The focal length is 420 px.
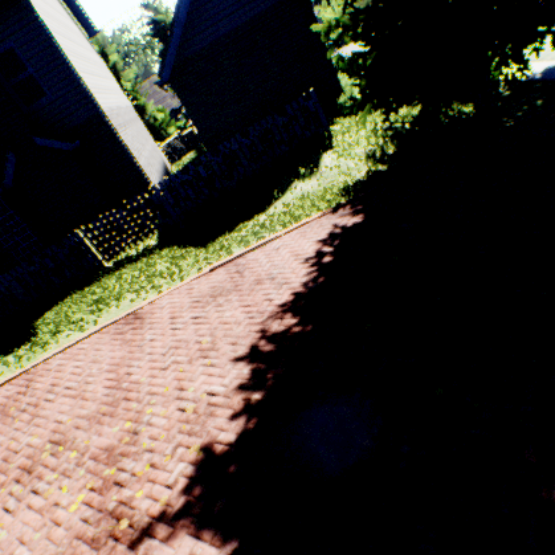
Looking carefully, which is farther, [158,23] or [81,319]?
[158,23]

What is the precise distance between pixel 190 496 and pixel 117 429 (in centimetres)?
213

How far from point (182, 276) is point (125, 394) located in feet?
13.1

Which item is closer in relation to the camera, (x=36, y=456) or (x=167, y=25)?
(x=36, y=456)

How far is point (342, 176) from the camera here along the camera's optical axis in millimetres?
12069

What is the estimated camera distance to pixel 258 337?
6.40 meters

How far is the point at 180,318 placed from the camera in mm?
8125

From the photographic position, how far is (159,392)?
6.18 metres

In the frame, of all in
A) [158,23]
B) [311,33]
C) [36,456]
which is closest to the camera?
[36,456]

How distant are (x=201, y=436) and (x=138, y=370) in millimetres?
2618

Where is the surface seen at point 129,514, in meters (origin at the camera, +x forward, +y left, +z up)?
(4.33, 1.61, -2.58)

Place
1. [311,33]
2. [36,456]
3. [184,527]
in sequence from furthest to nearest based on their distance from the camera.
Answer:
[311,33], [36,456], [184,527]

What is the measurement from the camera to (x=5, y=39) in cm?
1369

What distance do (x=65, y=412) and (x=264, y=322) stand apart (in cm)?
367

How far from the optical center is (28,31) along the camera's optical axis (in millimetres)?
13737

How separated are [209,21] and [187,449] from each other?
1391cm

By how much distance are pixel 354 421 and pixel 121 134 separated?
14.2m

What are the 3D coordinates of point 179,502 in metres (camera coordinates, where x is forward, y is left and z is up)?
(4.17, 1.03, -2.36)

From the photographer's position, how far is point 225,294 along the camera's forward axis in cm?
824

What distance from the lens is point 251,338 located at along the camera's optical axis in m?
6.46

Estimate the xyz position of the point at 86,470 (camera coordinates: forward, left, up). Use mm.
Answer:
(5327, 2496, -2555)

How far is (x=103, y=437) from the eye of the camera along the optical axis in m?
5.81

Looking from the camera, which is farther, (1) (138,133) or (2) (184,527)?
(1) (138,133)
